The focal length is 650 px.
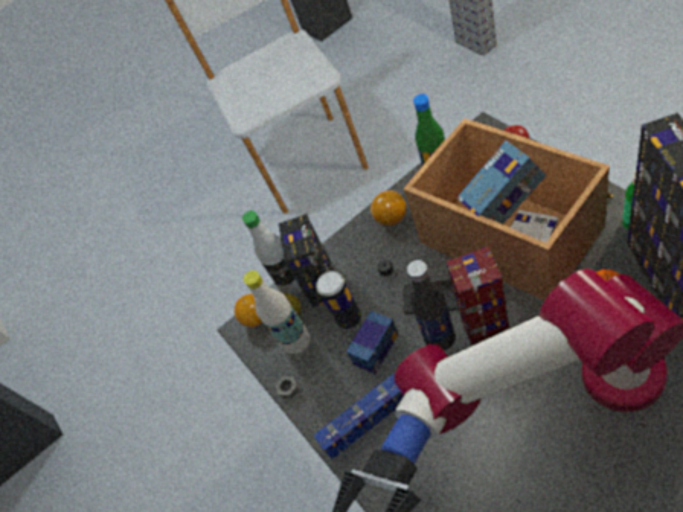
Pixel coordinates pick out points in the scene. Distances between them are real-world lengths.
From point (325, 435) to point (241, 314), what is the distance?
32.8 centimetres

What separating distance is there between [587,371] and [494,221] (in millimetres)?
293

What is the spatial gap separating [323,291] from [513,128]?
55.9 centimetres

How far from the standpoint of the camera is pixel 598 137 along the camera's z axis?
2.462 metres

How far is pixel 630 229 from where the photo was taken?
117.2 centimetres

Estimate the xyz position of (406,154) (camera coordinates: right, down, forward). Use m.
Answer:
(0.268, -0.414, 2.699)

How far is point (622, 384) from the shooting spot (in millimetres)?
1011

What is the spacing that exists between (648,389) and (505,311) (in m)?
0.252

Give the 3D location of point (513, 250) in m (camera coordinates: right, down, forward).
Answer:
(0.300, -0.008, 1.132)

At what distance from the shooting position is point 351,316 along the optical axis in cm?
124.5

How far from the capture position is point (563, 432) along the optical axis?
3.418 ft

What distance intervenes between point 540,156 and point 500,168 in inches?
4.59

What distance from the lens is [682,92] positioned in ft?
8.125

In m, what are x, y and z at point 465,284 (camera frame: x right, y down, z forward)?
(0.196, 0.045, 1.018)

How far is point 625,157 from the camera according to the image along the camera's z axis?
2.372m

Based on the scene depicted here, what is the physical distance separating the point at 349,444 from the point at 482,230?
44.5 cm

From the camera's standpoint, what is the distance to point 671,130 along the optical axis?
37.92 inches

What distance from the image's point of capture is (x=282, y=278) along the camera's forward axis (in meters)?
1.317
